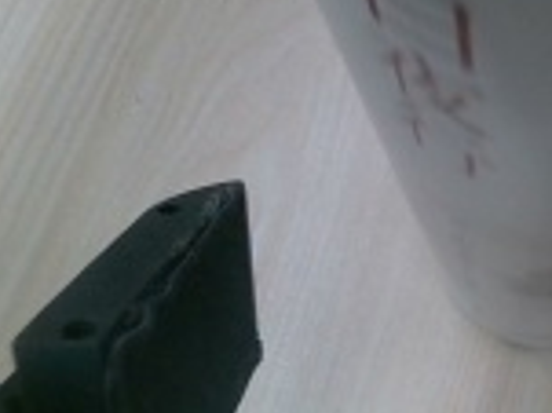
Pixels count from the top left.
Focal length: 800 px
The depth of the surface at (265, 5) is 259 mm.
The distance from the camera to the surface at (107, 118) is 260 mm.
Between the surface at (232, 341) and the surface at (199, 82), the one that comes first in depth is the surface at (232, 341).
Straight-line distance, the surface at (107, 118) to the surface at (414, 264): 106 mm.
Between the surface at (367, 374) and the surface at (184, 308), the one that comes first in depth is the surface at (184, 308).
